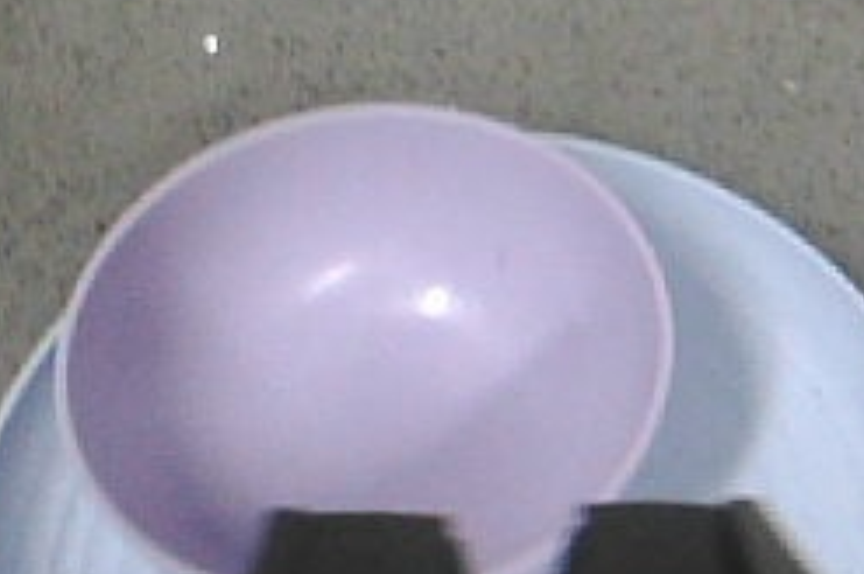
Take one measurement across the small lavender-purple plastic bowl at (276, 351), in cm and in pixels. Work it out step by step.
Real span ~ 13.1 cm
Edge pixels: (56, 354), (669, 346)
Span in the image = sqrt((669 - 56)**2 + (354 - 346)**2) = 613 px
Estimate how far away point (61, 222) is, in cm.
46.7
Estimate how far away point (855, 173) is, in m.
0.477
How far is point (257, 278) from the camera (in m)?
0.421
